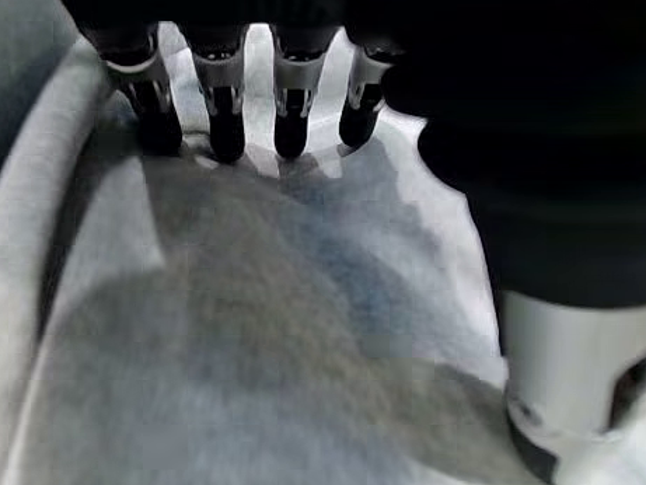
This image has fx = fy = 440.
depth of the surface at x=516, y=412 (inches): 3
depth at the surface at x=346, y=394 (inches): 4
the surface at x=454, y=323 to the surface at x=516, y=412 dist (inches): 1
the surface at x=397, y=468 camera distance (inches): 3
greater camera distance (the surface at x=454, y=323, the surface at x=126, y=34): surface at x=454, y=323
